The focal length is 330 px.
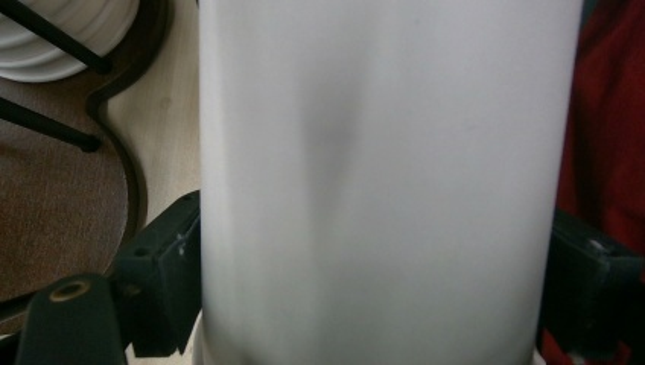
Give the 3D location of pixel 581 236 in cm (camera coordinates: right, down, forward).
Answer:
(5.2, 1.1, 6.6)

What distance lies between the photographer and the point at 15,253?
0.144m

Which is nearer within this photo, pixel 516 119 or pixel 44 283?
pixel 516 119

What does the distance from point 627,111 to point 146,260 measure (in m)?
0.244

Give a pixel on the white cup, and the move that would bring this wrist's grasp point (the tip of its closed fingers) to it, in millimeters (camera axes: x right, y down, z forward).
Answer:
[381, 183], offset (-1, -7, -64)

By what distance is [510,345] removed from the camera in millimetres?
62

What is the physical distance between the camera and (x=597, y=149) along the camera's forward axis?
184 millimetres

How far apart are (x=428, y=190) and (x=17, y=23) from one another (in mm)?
147

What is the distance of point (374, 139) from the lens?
0.156ft

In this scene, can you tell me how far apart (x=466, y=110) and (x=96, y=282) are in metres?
0.070

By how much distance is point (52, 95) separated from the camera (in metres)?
0.153

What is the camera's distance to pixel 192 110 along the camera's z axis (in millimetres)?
169

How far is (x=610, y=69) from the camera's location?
20.3 centimetres

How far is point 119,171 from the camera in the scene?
0.152m

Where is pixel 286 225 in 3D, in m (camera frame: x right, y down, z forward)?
(-0.006, 0.007, 0.052)

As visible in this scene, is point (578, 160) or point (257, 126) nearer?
point (257, 126)

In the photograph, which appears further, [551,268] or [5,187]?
[5,187]
